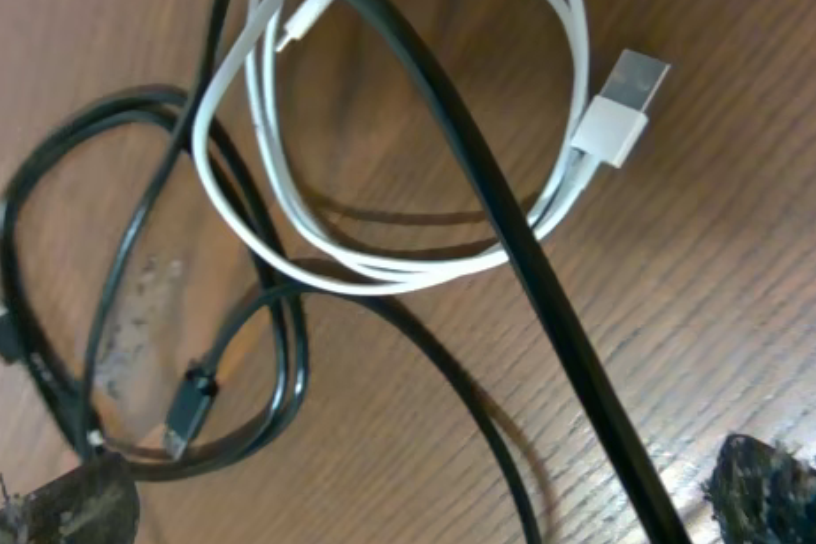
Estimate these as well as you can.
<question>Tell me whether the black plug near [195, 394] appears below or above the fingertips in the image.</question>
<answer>Above.</answer>
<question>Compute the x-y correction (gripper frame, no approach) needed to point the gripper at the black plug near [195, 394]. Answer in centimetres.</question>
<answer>8.3 cm to the left, 5.4 cm down.</answer>
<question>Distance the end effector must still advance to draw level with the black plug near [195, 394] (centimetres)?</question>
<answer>11.4 cm.</answer>
